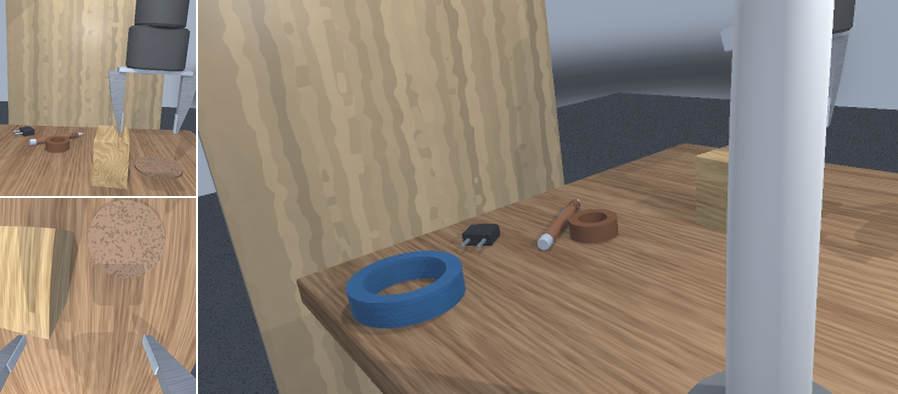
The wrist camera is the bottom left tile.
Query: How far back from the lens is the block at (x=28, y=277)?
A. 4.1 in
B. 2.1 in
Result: A.
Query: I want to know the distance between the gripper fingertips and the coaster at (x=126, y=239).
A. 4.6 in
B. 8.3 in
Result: A.
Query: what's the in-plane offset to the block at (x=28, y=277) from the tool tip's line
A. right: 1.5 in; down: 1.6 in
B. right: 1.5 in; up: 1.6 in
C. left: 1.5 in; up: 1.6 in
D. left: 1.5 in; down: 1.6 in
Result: C.
